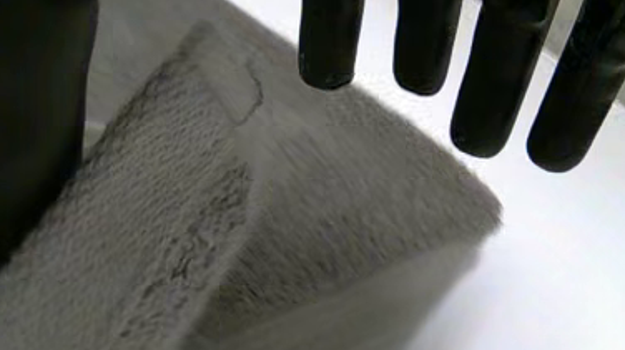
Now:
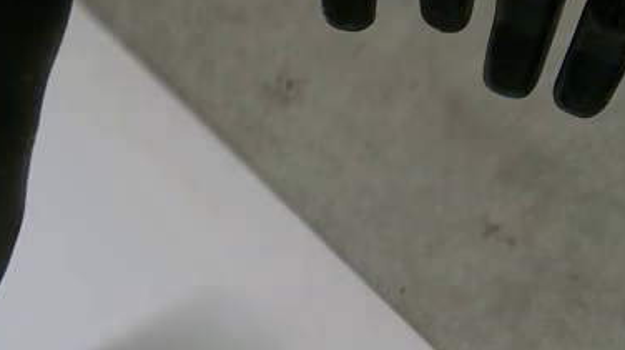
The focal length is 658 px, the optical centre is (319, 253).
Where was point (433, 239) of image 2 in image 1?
out of view
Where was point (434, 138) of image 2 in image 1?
out of view
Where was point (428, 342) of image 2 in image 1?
out of view
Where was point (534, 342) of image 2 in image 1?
out of view
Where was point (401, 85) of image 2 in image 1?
out of view
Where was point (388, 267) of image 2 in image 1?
out of view
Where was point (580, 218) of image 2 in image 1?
out of view
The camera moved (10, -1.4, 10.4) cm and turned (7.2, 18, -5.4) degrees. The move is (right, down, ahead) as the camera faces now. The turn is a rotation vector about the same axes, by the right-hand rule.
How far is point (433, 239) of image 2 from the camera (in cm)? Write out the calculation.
In image 1: out of view, so can't triangulate
Estimated depth ≈ 53.8 cm
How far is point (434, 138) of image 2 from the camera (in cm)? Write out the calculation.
In image 1: out of view, so can't triangulate
Estimated depth ≈ 51.7 cm
